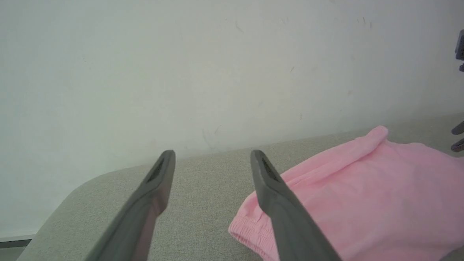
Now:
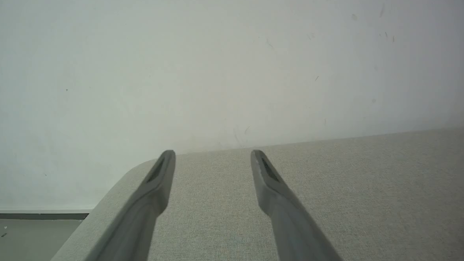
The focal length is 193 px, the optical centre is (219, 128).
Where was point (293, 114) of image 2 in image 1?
[267, 112]
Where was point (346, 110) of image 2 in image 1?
[321, 105]
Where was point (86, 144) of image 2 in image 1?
[14, 159]
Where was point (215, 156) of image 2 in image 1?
[180, 171]
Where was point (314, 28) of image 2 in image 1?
[290, 13]
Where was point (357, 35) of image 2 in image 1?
[335, 22]
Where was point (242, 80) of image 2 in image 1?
[209, 73]
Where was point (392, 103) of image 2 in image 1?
[366, 97]
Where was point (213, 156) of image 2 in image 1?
[177, 170]
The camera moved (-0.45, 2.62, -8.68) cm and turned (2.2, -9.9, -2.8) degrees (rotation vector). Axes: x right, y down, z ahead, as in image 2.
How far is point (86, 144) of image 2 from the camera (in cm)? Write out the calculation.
In image 1: (14, 159)
Lens distortion: too large to triangulate
Estimated depth ≈ 70.1 cm
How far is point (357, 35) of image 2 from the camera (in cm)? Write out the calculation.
In image 1: (335, 22)
Lens distortion: too large to triangulate
Estimated depth ≈ 45.4 cm
